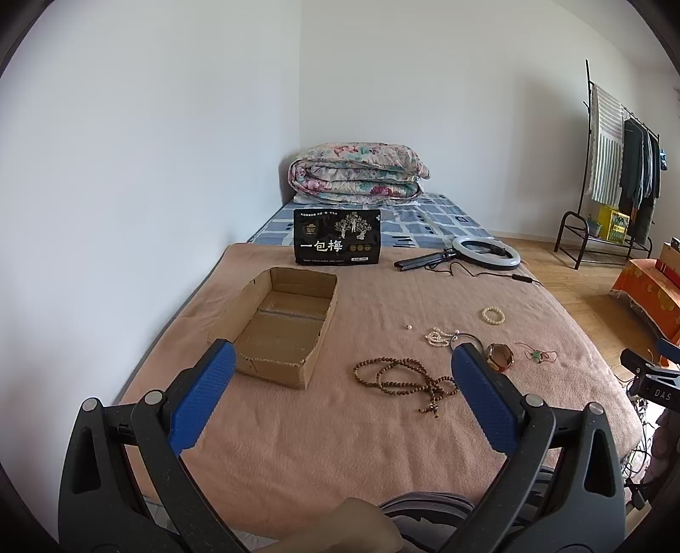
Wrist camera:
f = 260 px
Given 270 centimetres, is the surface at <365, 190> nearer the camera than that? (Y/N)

Y.

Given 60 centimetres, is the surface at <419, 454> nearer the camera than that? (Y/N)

Y.

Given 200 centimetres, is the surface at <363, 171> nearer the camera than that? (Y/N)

Y.

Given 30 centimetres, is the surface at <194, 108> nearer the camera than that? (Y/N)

N.

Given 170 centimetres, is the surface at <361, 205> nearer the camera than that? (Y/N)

Y.

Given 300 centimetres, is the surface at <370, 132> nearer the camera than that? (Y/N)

Y.

